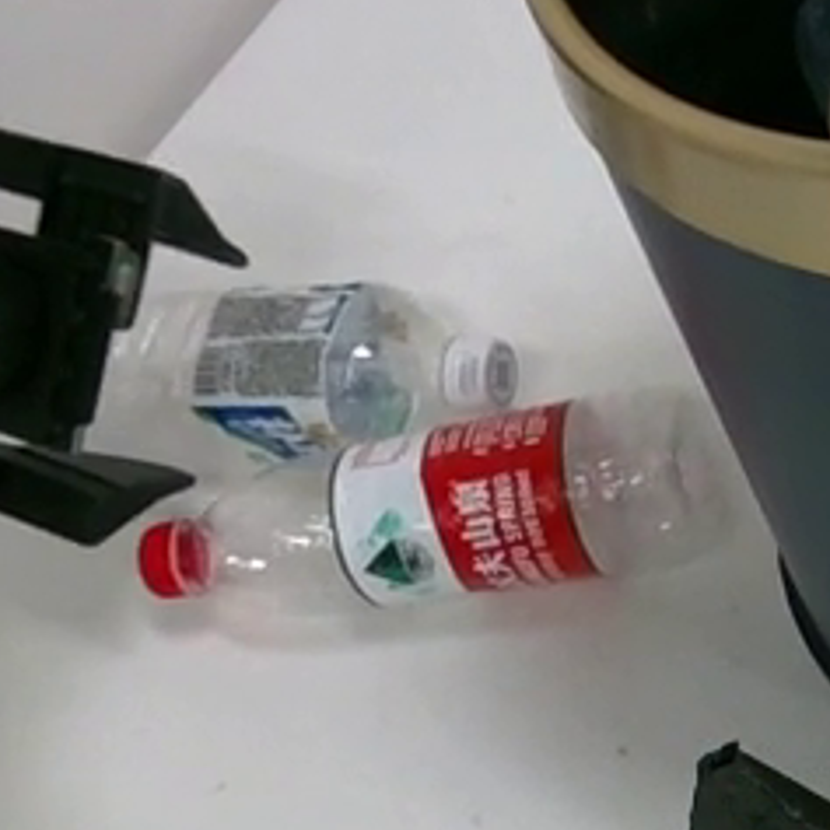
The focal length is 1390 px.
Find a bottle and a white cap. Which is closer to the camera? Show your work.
Bottle: pixel (576, 492), depth ≈ 45.4 cm
White cap: pixel (481, 362), depth ≈ 55.5 cm
Comparison: 45.4 < 55.5
Closer: bottle
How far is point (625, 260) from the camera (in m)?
0.569
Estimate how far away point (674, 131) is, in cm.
22.3
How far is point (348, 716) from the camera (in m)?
0.530
